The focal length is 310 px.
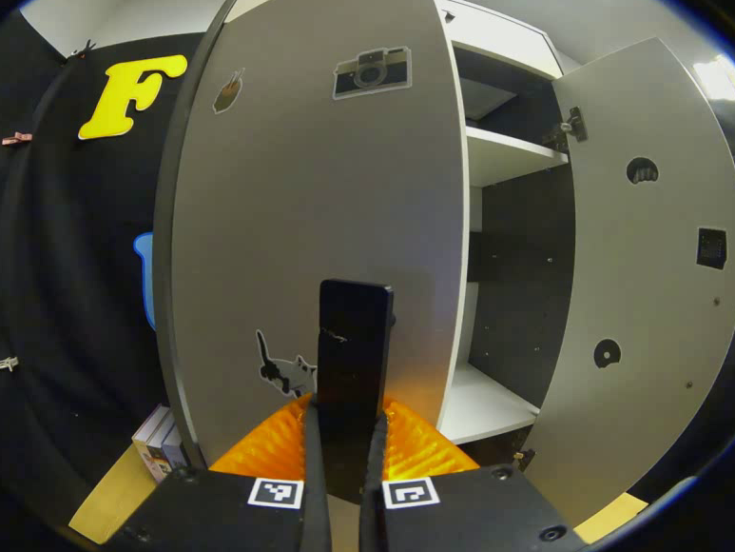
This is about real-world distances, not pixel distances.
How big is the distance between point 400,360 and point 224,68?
0.211 metres

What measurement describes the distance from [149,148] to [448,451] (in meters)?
0.649

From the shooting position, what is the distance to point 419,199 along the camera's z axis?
12.3 cm

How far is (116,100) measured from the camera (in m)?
0.375

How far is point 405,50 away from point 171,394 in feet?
0.863

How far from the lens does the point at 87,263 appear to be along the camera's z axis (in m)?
0.414

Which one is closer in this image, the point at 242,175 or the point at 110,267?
the point at 242,175

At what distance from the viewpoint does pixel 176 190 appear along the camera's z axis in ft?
0.450

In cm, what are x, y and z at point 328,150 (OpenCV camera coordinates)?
(-1.7, -6.6, 12.9)

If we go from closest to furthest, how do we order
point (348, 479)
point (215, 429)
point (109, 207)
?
point (348, 479)
point (215, 429)
point (109, 207)

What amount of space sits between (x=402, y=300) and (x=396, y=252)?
23mm

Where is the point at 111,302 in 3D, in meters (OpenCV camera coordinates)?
(-0.493, 0.066, 0.435)

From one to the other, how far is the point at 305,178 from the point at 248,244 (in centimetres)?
4.4

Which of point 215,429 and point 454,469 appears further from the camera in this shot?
point 215,429

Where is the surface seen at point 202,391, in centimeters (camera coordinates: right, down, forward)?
(-9.4, 7.8, 14.5)

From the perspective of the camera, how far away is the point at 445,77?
0.113 m

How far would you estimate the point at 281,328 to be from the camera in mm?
137

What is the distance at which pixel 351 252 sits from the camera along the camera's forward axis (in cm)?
13.1

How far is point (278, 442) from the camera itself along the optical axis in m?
0.091

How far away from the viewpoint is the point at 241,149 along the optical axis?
0.132m

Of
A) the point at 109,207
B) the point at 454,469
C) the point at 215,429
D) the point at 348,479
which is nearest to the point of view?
the point at 454,469

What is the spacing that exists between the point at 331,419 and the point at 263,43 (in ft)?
0.762
